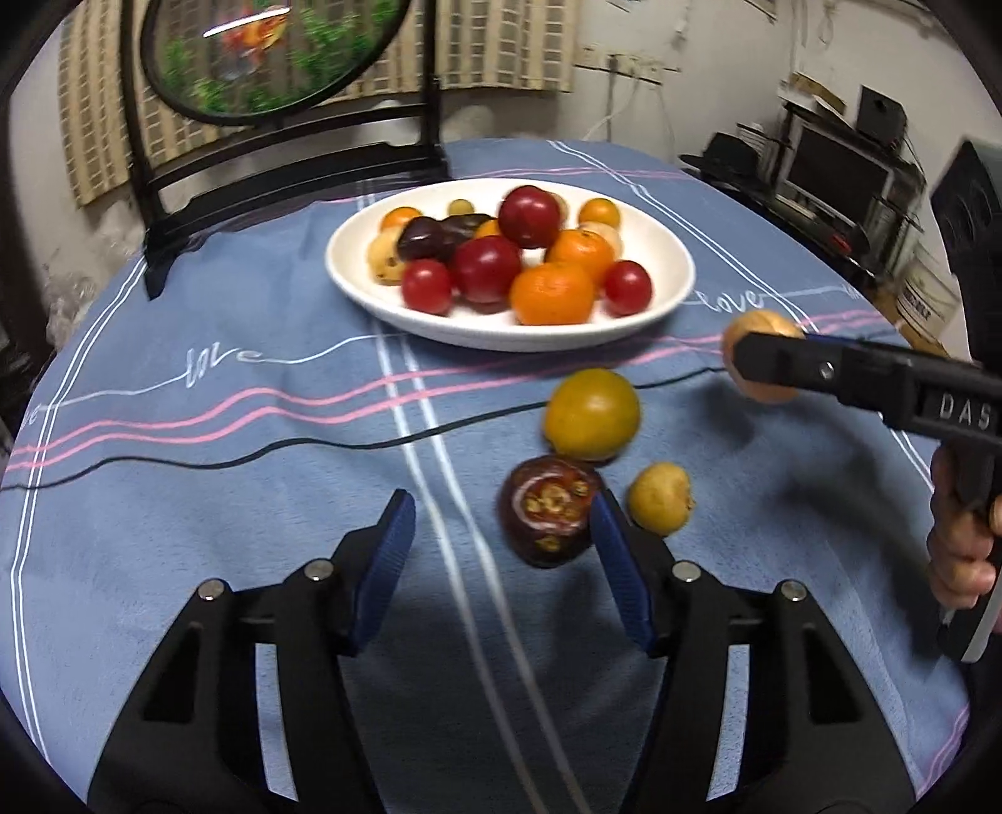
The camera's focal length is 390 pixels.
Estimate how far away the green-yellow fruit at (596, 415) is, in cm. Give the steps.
Actual size ≈ 3.8 cm
Opposite edges: (550, 400), (637, 430)
Size in pixels = sqrt((637 - 550)^2 + (430 - 400)^2) = 92 px
Distance = focal length * actual size / size in pixels = 390 * 3.8 / 92 = 16.1 cm
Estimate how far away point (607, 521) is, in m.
0.104
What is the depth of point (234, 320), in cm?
21.8
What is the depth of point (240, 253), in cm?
28.6
